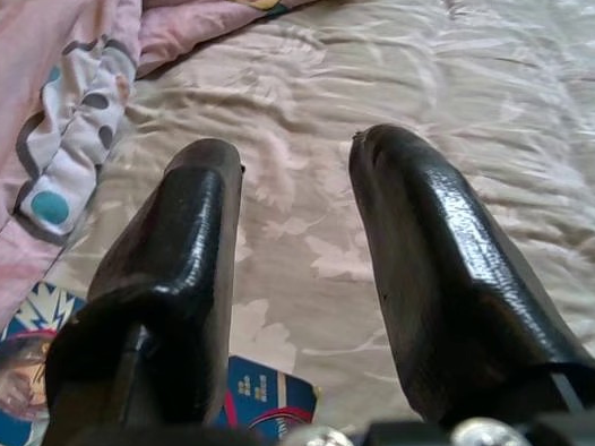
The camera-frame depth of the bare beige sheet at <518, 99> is 51 cm.
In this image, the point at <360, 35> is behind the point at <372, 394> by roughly 26 cm.
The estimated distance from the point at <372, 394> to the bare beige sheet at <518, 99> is 38 cm.
